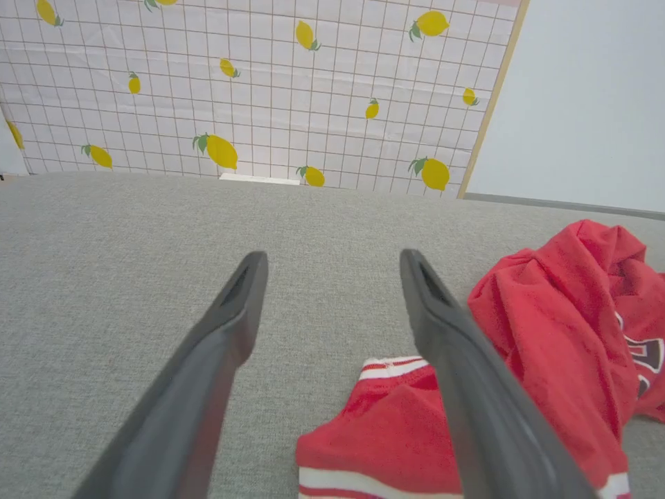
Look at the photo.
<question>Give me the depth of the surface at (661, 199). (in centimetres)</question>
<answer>I'd say 118.8 centimetres.</answer>
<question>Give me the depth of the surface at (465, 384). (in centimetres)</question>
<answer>I'd say 6.9 centimetres.</answer>
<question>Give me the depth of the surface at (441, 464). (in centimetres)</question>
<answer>I'd say 13.9 centimetres.</answer>
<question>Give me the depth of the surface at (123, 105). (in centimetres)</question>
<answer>I'd say 80.2 centimetres.</answer>
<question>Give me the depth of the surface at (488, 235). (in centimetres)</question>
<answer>I'd say 36.0 centimetres.</answer>
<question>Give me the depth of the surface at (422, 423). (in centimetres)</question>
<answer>I'd say 14.6 centimetres.</answer>
